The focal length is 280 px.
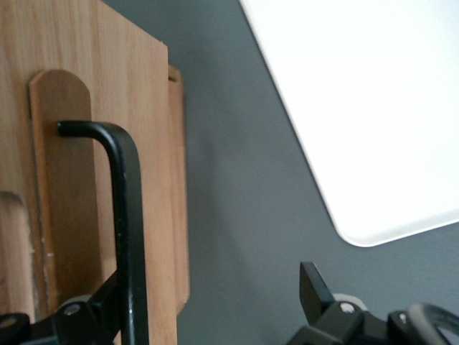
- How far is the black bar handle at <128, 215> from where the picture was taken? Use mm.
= 112
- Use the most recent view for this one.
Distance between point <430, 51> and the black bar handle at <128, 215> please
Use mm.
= 372
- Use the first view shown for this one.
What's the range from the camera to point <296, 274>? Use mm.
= 390
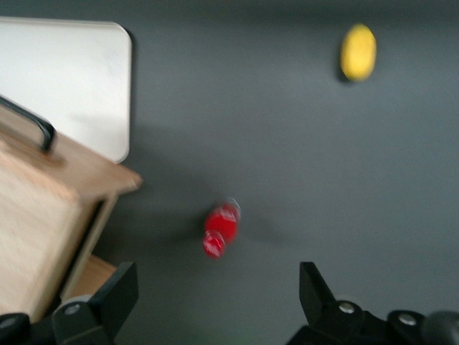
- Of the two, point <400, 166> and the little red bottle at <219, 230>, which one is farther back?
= point <400, 166>
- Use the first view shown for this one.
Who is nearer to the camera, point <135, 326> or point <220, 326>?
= point <135, 326>
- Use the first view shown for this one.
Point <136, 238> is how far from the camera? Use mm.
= 116
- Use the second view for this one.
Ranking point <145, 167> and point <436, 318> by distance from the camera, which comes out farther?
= point <145, 167>
